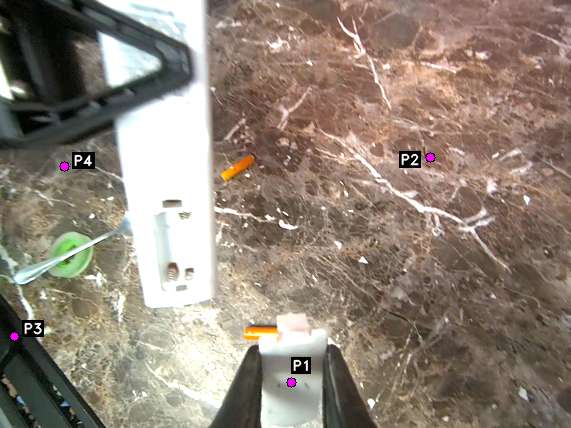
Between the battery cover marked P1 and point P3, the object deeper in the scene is point P3.
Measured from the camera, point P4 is 35.8 cm away.
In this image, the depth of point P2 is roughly 25.9 cm.
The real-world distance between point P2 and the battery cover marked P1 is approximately 25.8 cm.
